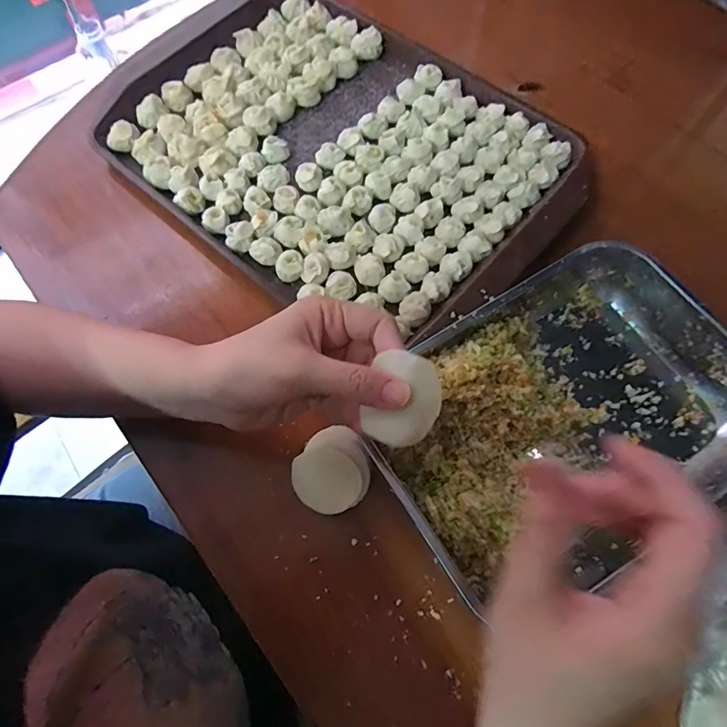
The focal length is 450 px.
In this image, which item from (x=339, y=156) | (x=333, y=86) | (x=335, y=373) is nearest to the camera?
(x=335, y=373)

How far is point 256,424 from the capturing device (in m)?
0.28

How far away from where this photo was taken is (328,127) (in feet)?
1.49

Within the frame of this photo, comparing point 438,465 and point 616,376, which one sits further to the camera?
point 616,376

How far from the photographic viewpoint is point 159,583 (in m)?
0.33

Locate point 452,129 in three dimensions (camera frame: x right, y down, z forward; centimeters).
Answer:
(8.1, -21.3, 42.9)

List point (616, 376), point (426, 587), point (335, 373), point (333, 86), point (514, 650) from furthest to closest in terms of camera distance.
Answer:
1. point (333, 86)
2. point (616, 376)
3. point (426, 587)
4. point (335, 373)
5. point (514, 650)

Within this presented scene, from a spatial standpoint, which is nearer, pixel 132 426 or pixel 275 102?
pixel 132 426

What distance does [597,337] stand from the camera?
0.37m

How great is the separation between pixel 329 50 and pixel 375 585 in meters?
0.50

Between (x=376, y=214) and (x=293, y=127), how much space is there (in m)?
0.14

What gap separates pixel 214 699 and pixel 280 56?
1.863ft

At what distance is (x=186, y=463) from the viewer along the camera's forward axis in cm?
32.9

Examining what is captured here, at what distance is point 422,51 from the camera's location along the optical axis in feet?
1.57

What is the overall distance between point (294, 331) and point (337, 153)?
0.24 m

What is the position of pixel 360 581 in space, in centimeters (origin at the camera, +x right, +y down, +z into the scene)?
(-0.2, 14.7, 30.0)

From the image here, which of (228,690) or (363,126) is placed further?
(363,126)

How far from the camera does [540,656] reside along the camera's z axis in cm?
18.4

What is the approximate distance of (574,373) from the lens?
35.5cm

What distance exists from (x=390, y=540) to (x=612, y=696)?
147 mm

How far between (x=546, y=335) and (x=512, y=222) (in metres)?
0.10

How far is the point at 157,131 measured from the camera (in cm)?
43.4

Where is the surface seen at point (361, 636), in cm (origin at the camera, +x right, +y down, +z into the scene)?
(-0.1, 17.9, 29.0)
